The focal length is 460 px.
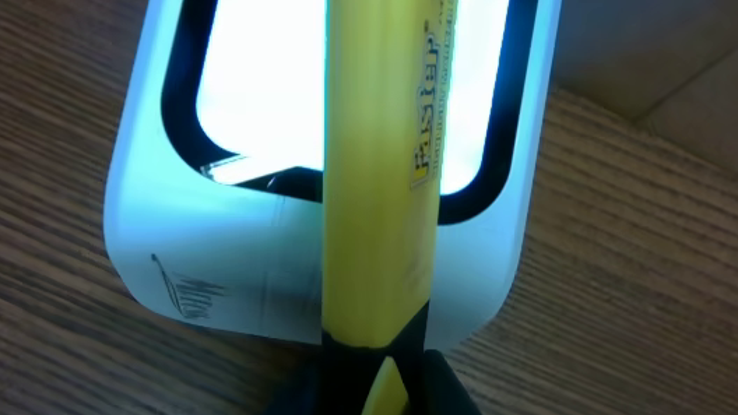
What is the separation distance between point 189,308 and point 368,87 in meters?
0.081

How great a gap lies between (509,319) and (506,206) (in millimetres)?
75

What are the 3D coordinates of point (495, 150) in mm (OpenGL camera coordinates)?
(27, 12, -98)

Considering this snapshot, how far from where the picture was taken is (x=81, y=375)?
128 mm

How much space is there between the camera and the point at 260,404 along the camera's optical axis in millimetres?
135

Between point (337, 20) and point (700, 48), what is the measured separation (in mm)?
165

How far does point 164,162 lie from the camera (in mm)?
90

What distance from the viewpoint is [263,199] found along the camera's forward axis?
9.2 cm

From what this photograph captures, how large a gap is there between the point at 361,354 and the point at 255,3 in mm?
72

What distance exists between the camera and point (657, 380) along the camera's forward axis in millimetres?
161

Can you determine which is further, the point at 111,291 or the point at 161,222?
the point at 111,291

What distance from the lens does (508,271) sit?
10.0 cm

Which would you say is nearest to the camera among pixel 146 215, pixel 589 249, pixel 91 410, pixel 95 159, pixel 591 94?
pixel 146 215

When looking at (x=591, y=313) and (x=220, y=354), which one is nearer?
(x=220, y=354)

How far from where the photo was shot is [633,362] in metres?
0.162

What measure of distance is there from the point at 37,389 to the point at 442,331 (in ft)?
0.368

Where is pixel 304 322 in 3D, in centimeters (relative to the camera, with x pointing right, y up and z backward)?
(-1.6, -2.9, -11.6)

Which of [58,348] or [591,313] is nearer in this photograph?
[58,348]

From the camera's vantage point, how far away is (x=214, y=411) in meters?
0.132

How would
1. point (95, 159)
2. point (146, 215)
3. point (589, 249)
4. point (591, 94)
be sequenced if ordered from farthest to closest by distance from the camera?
point (591, 94), point (589, 249), point (95, 159), point (146, 215)

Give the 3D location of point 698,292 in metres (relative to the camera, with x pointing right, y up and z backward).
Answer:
(0.132, -0.034, -0.177)

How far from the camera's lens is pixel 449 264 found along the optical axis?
9.7 cm
